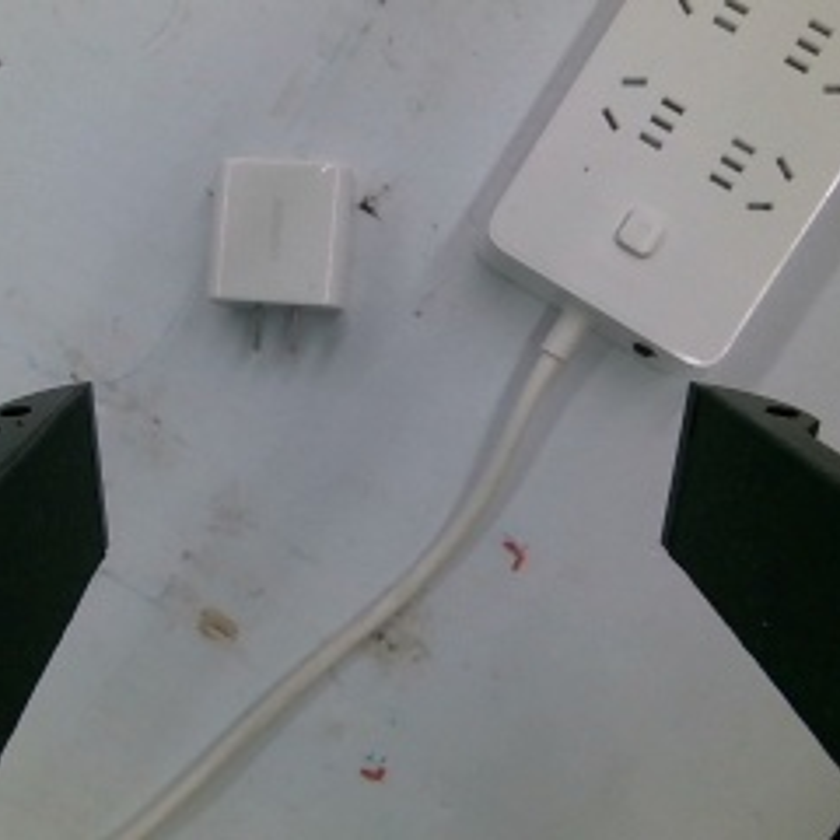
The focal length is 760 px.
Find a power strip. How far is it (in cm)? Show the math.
Pixel: (729, 99)
Edges: (598, 46), (825, 199)
Span in the image = sqrt((825 - 598)**2 + (199 - 46)**2) = 274 px
True span ~ 8.4 cm
Depth = focal length * true span / span in the image = 760 * 8.4 / 274 = 23.3 cm
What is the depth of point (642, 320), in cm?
23.6
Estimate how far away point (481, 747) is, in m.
0.273
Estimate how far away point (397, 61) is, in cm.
27.2
